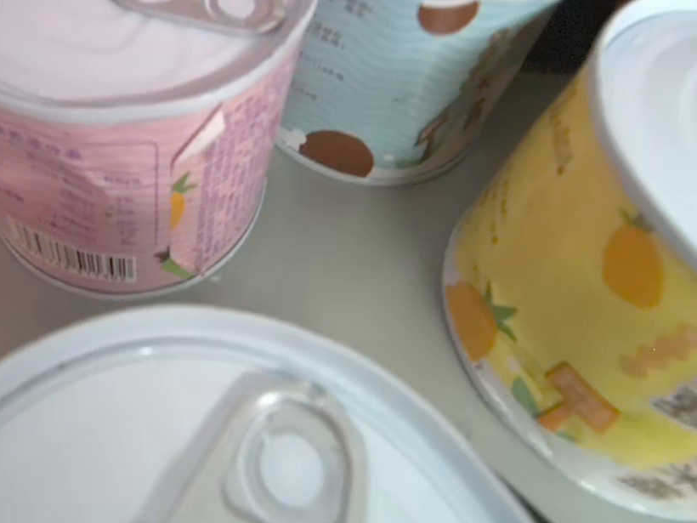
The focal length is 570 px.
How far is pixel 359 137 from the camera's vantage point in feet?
0.47

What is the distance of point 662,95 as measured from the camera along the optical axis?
107mm

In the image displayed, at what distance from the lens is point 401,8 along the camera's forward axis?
11.2 centimetres

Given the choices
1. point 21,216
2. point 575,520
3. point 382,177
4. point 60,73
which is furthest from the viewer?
point 382,177

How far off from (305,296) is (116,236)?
5.0cm

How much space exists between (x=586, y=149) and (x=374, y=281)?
58mm

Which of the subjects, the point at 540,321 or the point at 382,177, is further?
the point at 382,177

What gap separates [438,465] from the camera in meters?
0.08

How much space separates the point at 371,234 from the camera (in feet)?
0.50

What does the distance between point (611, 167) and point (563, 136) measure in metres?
0.01

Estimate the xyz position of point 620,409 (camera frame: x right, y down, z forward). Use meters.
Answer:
(0.042, 0.021, 0.116)

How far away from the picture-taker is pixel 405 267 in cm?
15.2

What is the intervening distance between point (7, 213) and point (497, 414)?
11.0 cm

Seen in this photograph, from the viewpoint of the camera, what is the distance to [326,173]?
157 millimetres

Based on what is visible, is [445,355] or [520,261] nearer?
[520,261]

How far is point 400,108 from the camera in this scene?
0.13 metres

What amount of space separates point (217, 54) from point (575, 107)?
0.06m

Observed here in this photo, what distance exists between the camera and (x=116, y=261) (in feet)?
0.37

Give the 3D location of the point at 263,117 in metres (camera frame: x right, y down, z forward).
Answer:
(-0.015, -0.024, 0.102)

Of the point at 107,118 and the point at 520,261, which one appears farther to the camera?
the point at 520,261

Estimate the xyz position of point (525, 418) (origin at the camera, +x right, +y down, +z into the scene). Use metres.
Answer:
(0.032, 0.028, 0.135)

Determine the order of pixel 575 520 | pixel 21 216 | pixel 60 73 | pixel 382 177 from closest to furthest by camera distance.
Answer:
pixel 60 73 → pixel 21 216 → pixel 575 520 → pixel 382 177
